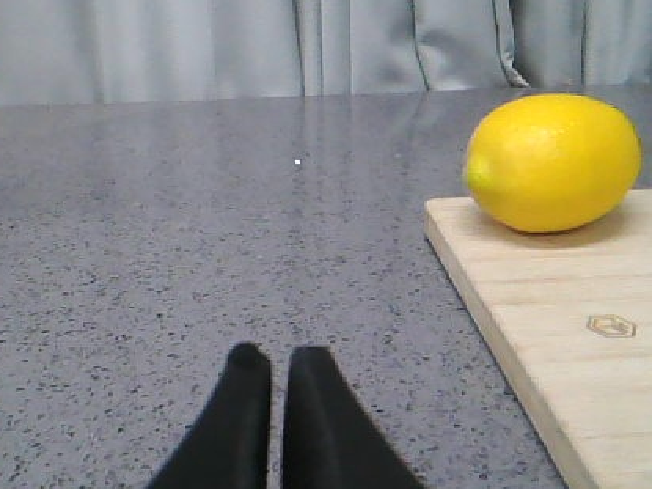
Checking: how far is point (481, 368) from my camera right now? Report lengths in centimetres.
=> 30.7 cm.
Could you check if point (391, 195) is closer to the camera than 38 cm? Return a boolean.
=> False
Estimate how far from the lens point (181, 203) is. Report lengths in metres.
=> 0.472 m.
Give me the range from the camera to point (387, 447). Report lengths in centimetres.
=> 8.6 cm.
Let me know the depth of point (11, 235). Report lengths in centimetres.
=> 43.2 cm.
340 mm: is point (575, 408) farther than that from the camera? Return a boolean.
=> False
